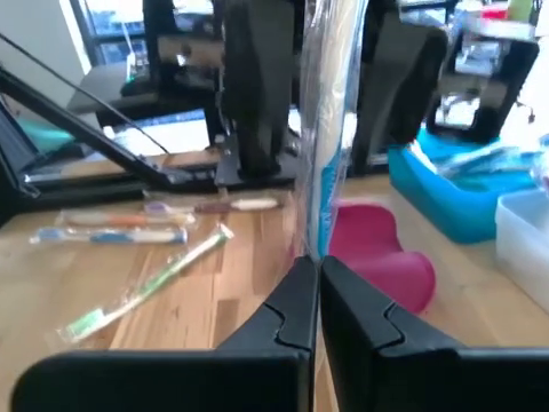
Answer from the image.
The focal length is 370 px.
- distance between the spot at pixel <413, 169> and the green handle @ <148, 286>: 32 cm
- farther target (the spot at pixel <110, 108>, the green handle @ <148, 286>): The spot at pixel <110, 108>
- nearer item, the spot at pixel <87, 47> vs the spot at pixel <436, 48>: The spot at pixel <436, 48>
